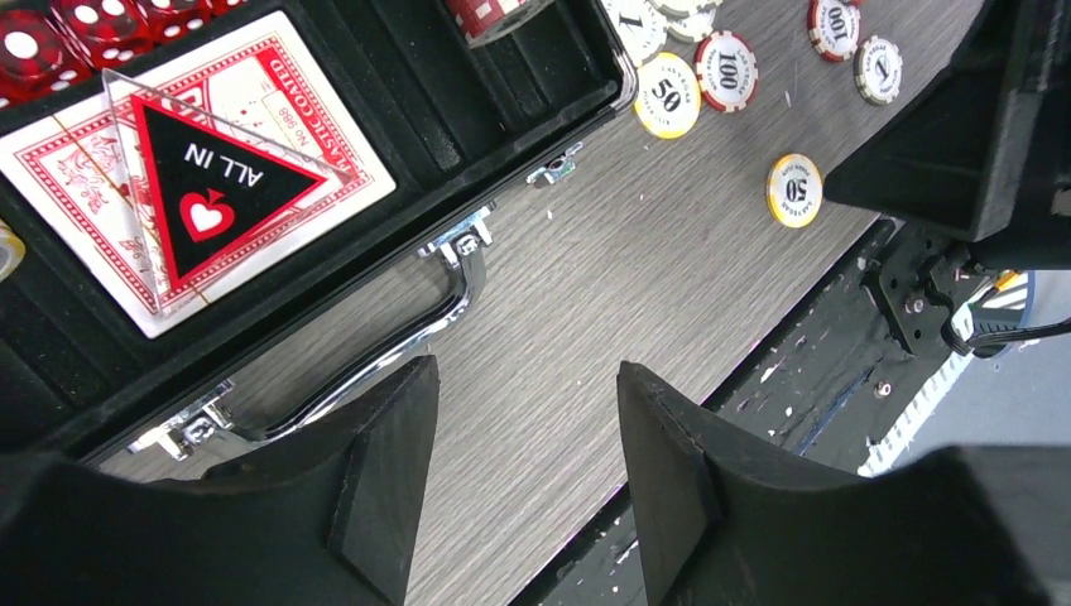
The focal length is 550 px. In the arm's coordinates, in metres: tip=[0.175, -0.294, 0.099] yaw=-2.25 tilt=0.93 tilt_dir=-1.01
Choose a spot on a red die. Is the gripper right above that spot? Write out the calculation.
Red die: pixel (105, 25)
Spot straight below the gripper: (444, 346)
Error right in the picture ~ -0.108 m
Error up in the picture ~ 0.097 m
Picture right, in the arm's axes = (cos(yaw), sin(yaw)) = (cos(-2.25), sin(-2.25)) = (-0.628, -0.778)
Picture up, in the arm's axes = (-sin(yaw), cos(yaw)) = (0.778, -0.628)
Move = error right * picture right + error up * picture up = -0.108 * (-0.628, -0.778) + 0.097 * (0.778, -0.628) = (0.143, 0.023) m
Target = tip + move = (0.175, -0.294) + (0.143, 0.023) = (0.318, -0.271) m
Distance to move = sqrt(0.143**2 + 0.023**2) = 0.145 m
Lined up (within 0.02 m)? 0.145 >= 0.02, so no
